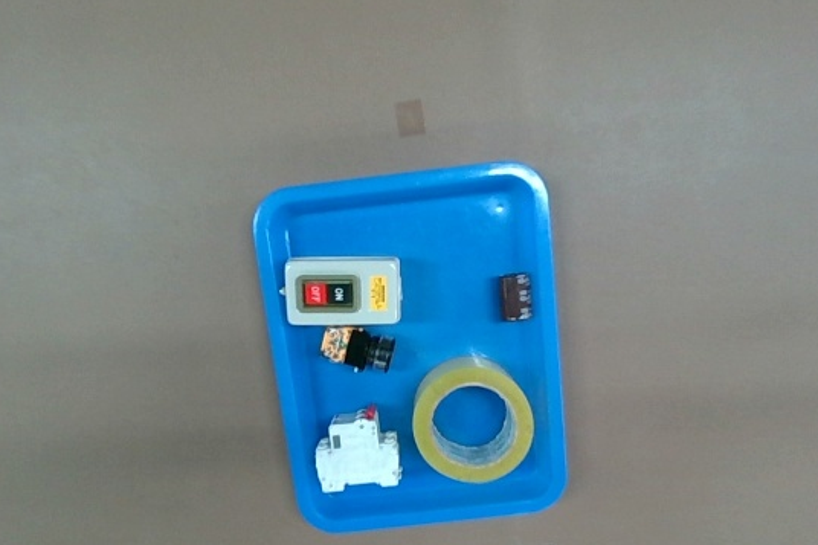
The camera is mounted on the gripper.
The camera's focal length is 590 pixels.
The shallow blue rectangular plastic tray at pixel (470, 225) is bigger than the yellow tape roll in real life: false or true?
true
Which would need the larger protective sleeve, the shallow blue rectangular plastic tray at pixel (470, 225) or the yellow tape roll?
the shallow blue rectangular plastic tray
